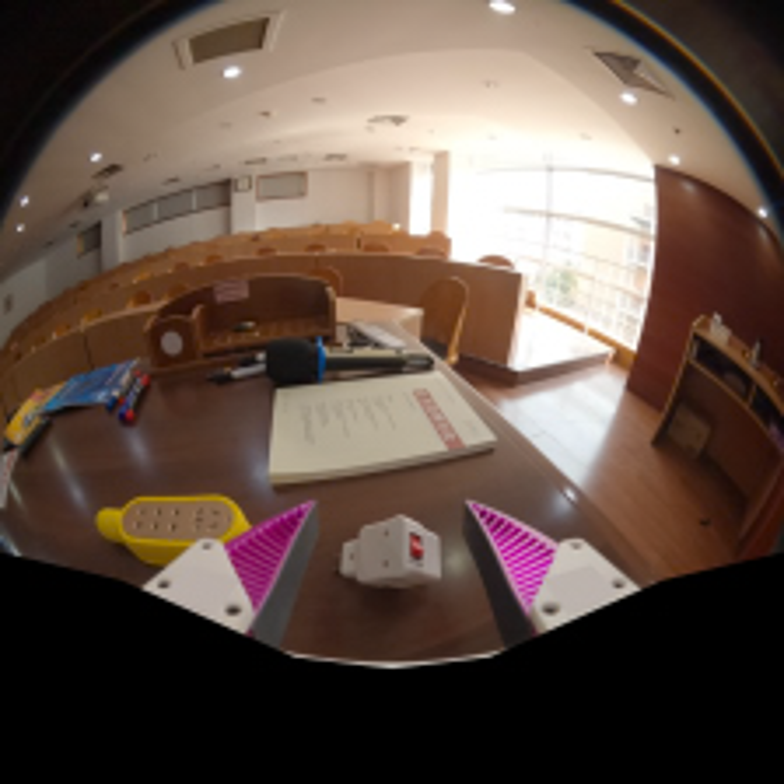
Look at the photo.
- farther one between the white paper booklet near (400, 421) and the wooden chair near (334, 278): The wooden chair
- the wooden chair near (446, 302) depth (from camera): 1931 mm
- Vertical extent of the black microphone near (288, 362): 61 mm
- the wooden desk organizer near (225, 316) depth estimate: 582 mm
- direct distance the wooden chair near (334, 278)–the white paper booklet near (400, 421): 2292 mm
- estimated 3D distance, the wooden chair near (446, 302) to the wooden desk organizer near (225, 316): 1582 mm
